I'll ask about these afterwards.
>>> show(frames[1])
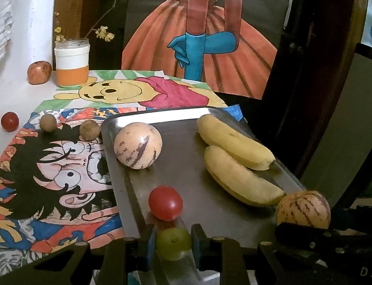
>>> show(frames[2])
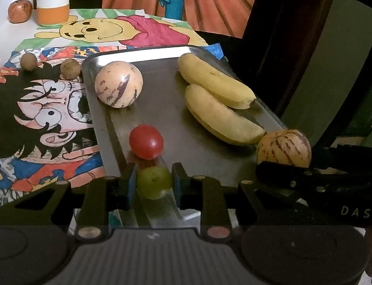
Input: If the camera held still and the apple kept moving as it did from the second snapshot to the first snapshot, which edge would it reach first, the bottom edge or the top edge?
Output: the bottom edge
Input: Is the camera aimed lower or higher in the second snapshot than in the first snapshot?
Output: lower
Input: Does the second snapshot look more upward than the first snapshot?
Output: no
